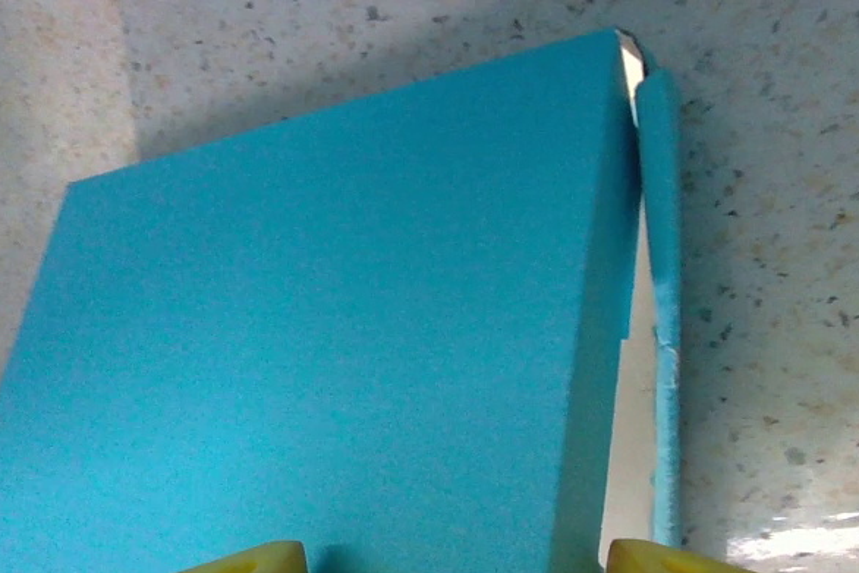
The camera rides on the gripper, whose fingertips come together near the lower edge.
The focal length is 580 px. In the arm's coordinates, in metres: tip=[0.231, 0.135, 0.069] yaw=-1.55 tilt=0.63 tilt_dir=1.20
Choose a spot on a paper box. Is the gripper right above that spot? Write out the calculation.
Paper box: at (345, 368)
Where the gripper would land: (456, 570)
Error right in the image: about -0.027 m
Error up in the image: about 0.029 m
Image right, in the arm's axes = (cos(yaw), sin(yaw)) = (cos(-1.55), sin(-1.55)) = (0.021, -1.000)
Image up, in the arm's axes = (-sin(yaw), cos(yaw)) = (1.000, 0.021)
Move = error right * image right + error up * image up = -0.027 * (0.021, -1.000) + 0.029 * (1.000, 0.021) = (0.028, 0.028) m
New position = tip + move = (0.231, 0.135) + (0.028, 0.028) = (0.259, 0.163) m
Distance to move = sqrt(0.028^2 + 0.028^2) = 0.040 m
Lined up (within 0.02 m)? 0.040 >= 0.02, so no
